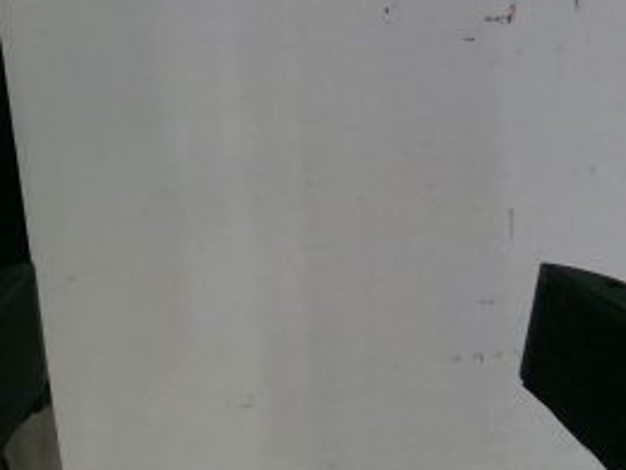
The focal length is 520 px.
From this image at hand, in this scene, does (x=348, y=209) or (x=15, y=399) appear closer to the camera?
(x=15, y=399)

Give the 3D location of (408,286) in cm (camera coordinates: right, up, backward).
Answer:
(4.6, -2.6, -26.7)

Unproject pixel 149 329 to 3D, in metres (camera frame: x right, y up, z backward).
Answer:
(-0.083, -0.048, -0.255)

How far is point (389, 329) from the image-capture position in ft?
0.877

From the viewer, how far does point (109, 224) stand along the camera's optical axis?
25.0 centimetres

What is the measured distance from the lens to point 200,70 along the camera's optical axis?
0.821 ft

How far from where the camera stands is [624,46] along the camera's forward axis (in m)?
0.270

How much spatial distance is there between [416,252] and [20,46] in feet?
0.721

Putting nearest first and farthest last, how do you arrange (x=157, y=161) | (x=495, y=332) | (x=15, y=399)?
(x=15, y=399) → (x=157, y=161) → (x=495, y=332)

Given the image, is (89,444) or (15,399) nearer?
(15,399)

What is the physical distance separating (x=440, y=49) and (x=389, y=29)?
0.026 meters

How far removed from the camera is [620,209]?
10.83 inches

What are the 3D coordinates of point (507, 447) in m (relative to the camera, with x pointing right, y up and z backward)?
(0.097, -0.108, -0.277)

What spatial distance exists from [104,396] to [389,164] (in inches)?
7.33

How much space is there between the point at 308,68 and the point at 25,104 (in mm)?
140

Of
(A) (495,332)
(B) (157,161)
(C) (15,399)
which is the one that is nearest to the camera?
(C) (15,399)

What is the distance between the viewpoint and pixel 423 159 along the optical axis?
0.865 feet

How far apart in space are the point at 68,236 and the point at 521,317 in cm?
22.9

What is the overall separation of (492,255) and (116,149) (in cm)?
19.2

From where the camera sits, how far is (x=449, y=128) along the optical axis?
0.264m

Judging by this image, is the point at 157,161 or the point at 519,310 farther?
the point at 519,310

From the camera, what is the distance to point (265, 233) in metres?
0.258

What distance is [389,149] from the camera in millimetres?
262
